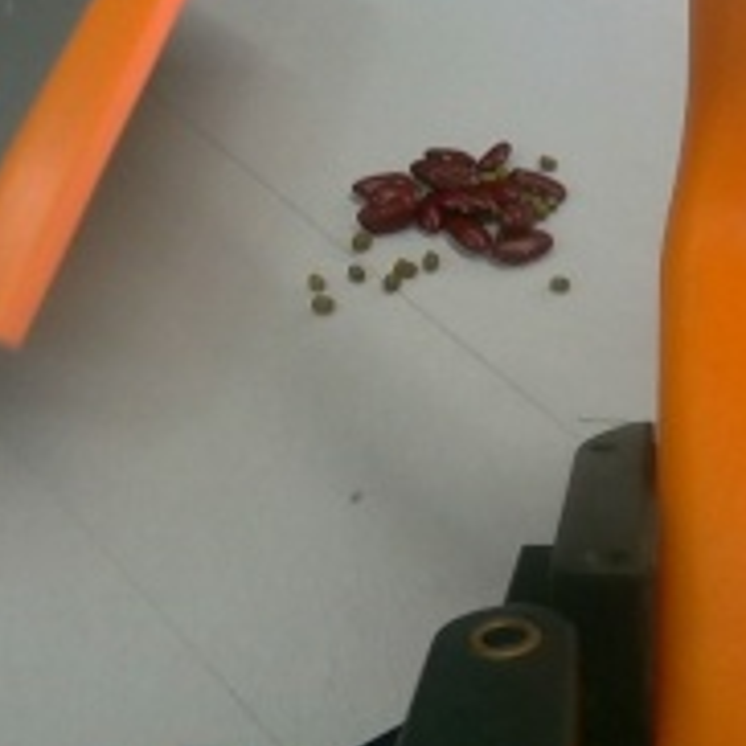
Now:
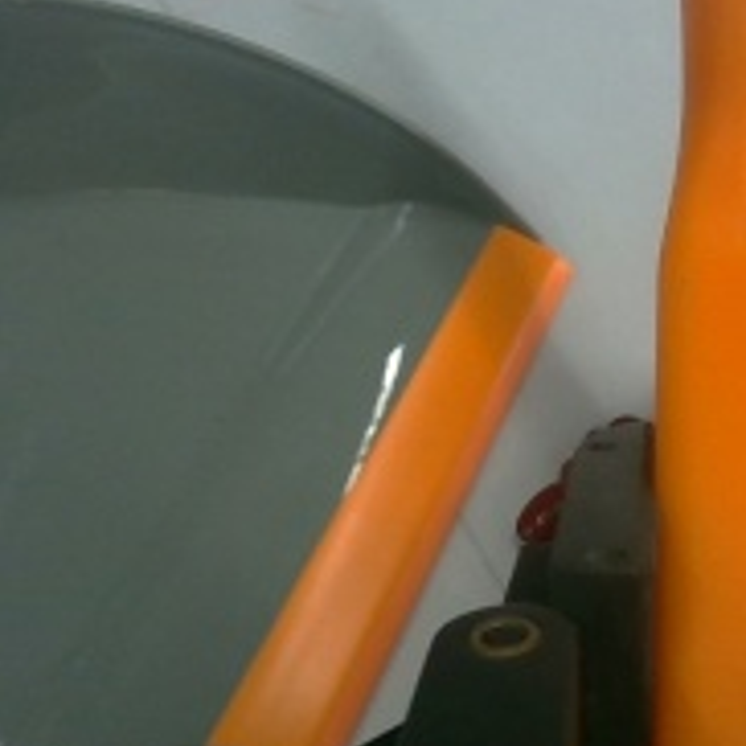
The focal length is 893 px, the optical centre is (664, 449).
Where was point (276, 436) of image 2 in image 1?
[151, 188]
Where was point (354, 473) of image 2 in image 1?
[206, 197]
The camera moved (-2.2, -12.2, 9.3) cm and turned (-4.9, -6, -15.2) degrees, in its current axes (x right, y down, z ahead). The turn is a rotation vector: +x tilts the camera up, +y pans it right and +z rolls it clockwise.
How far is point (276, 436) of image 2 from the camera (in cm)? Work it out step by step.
In image 1: (151, 188)
Lens distortion: small
Corrected for the turn = (151, 188) rotated by (4.9, 6, 15.2) degrees = (346, 5)
Parallax in y = 5 - 436 = -431 px
Pixels from centre = 5 - 449 = -444 px
Depth = (focal length * move down - pixels from centre * move ahead) / parallax = (893 * (-12.2) - (-444) * 9.3) / (-431) = (-10894.6 - (-4129.2)) / (-431) = -6765.4 / (-431) = 15.7 cm
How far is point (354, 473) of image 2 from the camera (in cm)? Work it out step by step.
In image 1: (206, 197)
Lens distortion: small
Corrected for the turn = (206, 197) rotated by (4.9, 6, 15.2) degrees = (394, 26)
Parallax in y = 26 - 473 = -447 px
Pixels from centre = 26 - 449 = -423 px
Depth = (focal length * move down - pixels from centre * move ahead) / parallax = (893 * (-12.2) - (-423) * 9.3) / (-447) = (-10894.6 - (-3933.9)) / (-447) = -6960.7 / (-447) = 15.6 cm
